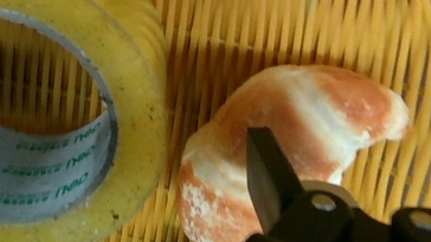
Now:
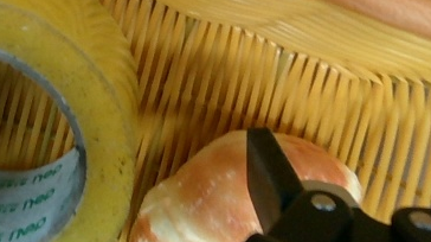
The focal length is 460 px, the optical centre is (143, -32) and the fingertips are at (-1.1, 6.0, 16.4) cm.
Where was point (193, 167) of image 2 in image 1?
[229, 109]
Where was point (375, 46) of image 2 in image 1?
out of view
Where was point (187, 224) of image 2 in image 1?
[229, 165]
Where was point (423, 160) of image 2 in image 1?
out of view
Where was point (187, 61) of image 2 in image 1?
[211, 4]
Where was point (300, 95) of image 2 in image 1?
[333, 24]
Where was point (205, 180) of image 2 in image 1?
[242, 120]
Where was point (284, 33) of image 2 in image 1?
out of view
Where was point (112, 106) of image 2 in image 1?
[131, 53]
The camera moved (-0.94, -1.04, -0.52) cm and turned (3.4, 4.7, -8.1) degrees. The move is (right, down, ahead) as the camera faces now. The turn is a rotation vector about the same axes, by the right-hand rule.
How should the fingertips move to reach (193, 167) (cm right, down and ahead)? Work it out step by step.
Match in image 1: (229, 109)
Lens distortion: small
Without the rotation = (229, 109) rotated by (-3.4, -4.7, 8.1) degrees = (169, 146)
Parallax in x = 169 - 193 = -24 px
Pixels from centre = 169 - 143 = 26 px
Depth = (focal length × move right - pixels from centre × move ahead) / parallax = (460 × (-0.94) - 26 × (-0.52)) / (-24) = (-432.4 - (-13.52)) / (-24) = -418.88 / (-24) = 17.5 cm
Right of the camera = (x - centre x) × depth / focal length = (193 - 143) × 17.5 / 460 = 1.9 cm
Down from the camera = (y - centre y) × depth / focal length = (167 - (-32)) × 17.5 / 460 = 7.6 cm
Offset = (right, down, depth) - fingertips = (1.9, 7.6, 17.5) - (-1.1, 6.0, 16.4) = (3.0, 1.6, 1.1) cm
If I closed now, would that point be between the fingertips? maybe
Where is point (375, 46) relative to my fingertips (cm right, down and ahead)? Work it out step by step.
Match in image 1: out of view, so can't triangulate
Estimated depth ≈ 15.0 cm
Right of the camera = (x - centre x) × depth / focal length = (375 - 143) × 15.0 / 460 = 7.6 cm
Down from the camera = (y - centre y) × depth / focal length = (46 - (-32)) × 15.0 / 460 = 2.5 cm
Offset = (right, down, depth) - fingertips = (7.6, 2.5, 15.0) - (-1.1, 6.0, 16.4) = (8.7, -3.5, -1.4) cm
If I closed now, would that point be between the fingertips? no
